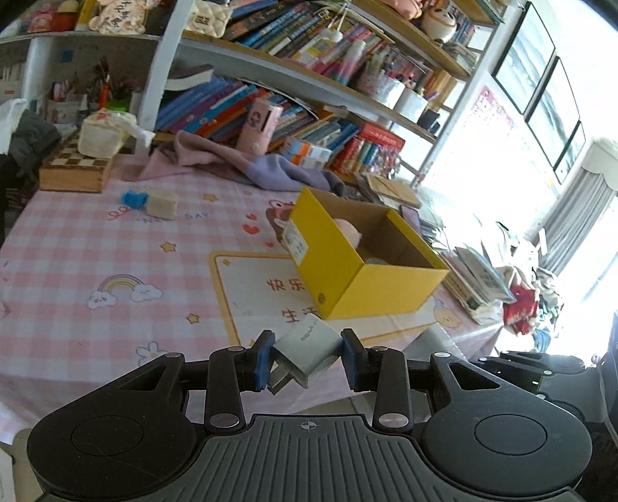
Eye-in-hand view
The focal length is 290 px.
Q1. Is the spot at (246, 372) nearer to the point the photo was taken from than the spot at (421, 292)? Write 1 for yes and 0 for no.
A1. 1

Q2. How far is the spot at (84, 117) from me, looking through this camera? [centimetres]
A2. 55.3 cm.

Q3. Is the spot at (224, 493) more than 1.6 cm from where the picture was taken? Write 1 for yes and 0 for no.
A3. 1

Q4. What is the depth value of the spot at (294, 22)? [centimetres]
A4. 58.1 cm.

Q5. What's the camera depth reading for the spot at (323, 59)? [centimetres]
A5. 68.9 cm.

Q6. the depth at the spot at (550, 304)? [centimetres]
A6. 220.2 cm.

